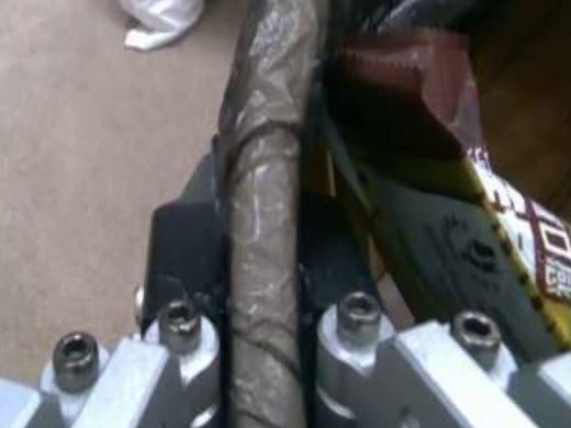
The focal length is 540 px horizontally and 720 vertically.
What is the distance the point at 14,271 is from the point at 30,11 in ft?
1.476

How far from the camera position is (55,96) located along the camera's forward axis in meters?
0.782

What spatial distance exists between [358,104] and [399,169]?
1.7 cm

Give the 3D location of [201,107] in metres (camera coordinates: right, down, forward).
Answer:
(-0.126, -0.121, 0.799)

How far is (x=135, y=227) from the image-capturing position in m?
0.668

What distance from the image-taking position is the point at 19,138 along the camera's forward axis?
0.728m

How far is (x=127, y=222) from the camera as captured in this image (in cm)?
67.0

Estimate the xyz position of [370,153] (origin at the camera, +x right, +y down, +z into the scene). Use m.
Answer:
(0.023, -0.013, 0.154)

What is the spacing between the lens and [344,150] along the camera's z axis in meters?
0.159

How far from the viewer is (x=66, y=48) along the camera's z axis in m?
0.847

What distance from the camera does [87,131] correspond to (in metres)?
0.747

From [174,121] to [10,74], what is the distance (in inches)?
11.25

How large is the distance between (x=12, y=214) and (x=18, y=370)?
0.178 metres

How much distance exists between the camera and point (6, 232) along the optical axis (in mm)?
639

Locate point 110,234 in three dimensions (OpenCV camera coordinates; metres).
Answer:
(-0.220, 0.020, 0.656)

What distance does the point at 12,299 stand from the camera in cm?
59.1
